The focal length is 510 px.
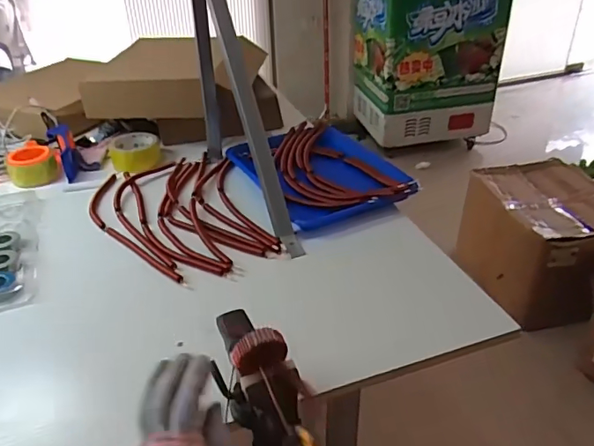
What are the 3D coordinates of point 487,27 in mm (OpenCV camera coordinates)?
(800, -818, 2147)

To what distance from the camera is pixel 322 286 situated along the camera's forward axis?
0.73 meters

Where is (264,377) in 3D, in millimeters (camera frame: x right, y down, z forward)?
(-28, 135, 446)

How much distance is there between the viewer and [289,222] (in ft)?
2.58

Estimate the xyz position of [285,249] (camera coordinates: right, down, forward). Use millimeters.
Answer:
(-18, 40, 764)

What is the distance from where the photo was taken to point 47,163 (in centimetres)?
96.7

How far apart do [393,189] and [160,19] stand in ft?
6.75

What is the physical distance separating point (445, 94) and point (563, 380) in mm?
1336

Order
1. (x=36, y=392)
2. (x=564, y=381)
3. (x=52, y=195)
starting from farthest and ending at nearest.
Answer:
(x=564, y=381)
(x=52, y=195)
(x=36, y=392)

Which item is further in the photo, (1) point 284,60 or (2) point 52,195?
(1) point 284,60

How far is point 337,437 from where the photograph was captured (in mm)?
862

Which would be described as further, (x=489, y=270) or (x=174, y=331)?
(x=489, y=270)

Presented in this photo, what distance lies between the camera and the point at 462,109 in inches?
93.36

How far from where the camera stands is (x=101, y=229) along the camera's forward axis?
0.81m

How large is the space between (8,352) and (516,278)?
1.35 m

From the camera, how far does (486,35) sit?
2.16 meters

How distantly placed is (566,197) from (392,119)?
0.92m

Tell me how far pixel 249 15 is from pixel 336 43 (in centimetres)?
46.9

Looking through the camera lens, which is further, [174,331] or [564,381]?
[564,381]

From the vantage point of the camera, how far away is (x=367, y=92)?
2489 mm

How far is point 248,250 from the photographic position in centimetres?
75.8

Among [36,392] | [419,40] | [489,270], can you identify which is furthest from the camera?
[419,40]

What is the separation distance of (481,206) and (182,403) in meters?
1.41
